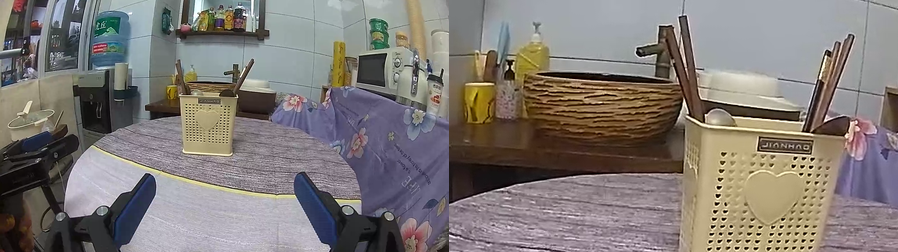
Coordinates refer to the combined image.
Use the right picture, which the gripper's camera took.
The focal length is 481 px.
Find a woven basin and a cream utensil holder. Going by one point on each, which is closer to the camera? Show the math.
Woven basin: pixel (602, 105), depth ≈ 98.7 cm
Cream utensil holder: pixel (761, 209), depth ≈ 41.4 cm
Compare the depths: 41.4 < 98.7
Closer to the camera: cream utensil holder
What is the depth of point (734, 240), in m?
0.422
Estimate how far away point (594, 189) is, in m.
0.709
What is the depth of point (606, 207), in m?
0.643
